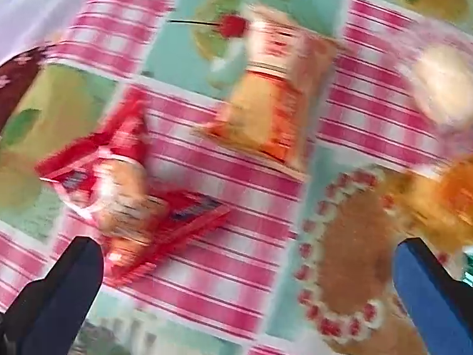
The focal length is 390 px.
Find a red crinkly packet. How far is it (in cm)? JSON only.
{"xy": [102, 179], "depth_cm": 16.7}
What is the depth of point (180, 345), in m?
0.18
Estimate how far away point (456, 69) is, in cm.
20.0
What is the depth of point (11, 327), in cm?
6.4
